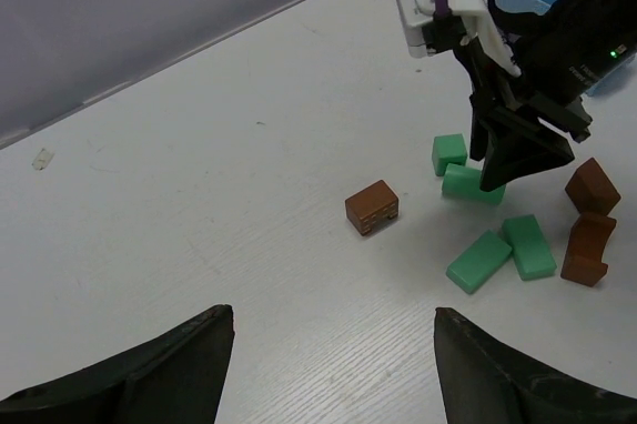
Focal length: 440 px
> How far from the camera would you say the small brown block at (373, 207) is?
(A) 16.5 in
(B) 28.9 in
A
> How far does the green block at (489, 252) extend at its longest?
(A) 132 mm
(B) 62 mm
B
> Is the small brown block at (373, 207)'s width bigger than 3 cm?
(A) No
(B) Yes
B
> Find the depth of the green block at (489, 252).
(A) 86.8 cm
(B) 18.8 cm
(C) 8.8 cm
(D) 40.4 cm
D
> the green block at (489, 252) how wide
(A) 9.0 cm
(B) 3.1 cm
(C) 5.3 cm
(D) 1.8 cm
B
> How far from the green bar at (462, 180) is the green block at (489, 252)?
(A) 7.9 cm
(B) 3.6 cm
A
